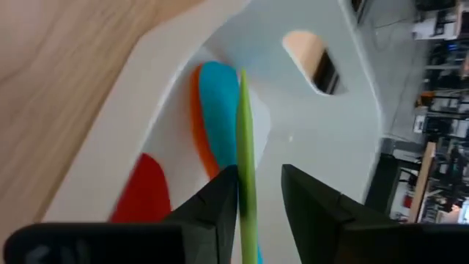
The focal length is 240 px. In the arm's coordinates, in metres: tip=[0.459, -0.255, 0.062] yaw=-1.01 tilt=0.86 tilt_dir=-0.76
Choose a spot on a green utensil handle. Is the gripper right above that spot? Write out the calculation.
Green utensil handle: at (245, 147)
Spot straight below the gripper: (187, 154)
Offset right in the picture ~ -0.007 m (measured in the arm's xy plane; from this camera angle, the point appears right of the landing spot)
Offset up in the picture ~ 0.014 m
Picture right, in the arm's axes = (cos(yaw), sin(yaw)) = (cos(-1.01), sin(-1.01)) = (0.532, -0.847)
Picture up, in the arm's axes = (-sin(yaw), cos(yaw)) = (0.847, 0.532)
Move = offset right * picture right + offset up * picture up = -0.007 * (0.532, -0.847) + 0.014 * (0.847, 0.532) = (0.008, 0.013) m
Goal = tip + move = (0.459, -0.255) + (0.008, 0.013) = (0.467, -0.242) m
Distance to move = sqrt(0.008**2 + 0.013**2) = 0.015 m
Lined up (within 0.02 m)? 0.015 < 0.02, so yes
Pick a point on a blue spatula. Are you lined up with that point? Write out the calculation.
Blue spatula: at (220, 110)
Spot straight below the gripper: (187, 154)
Offset right in the picture ~ 0.010 m
Offset up in the picture ~ 0.028 m
Picture right, in the arm's axes = (cos(yaw), sin(yaw)) = (cos(-1.01), sin(-1.01)) = (0.532, -0.847)
Picture up, in the arm's axes = (-sin(yaw), cos(yaw)) = (0.847, 0.532)
Move = offset right * picture right + offset up * picture up = 0.010 * (0.532, -0.847) + 0.028 * (0.847, 0.532) = (0.029, 0.006) m
Goal = tip + move = (0.459, -0.255) + (0.029, 0.006) = (0.488, -0.249) m
Distance to move = sqrt(0.029**2 + 0.006**2) = 0.030 m
Lined up (within 0.02 m)? 0.030 >= 0.02, so no
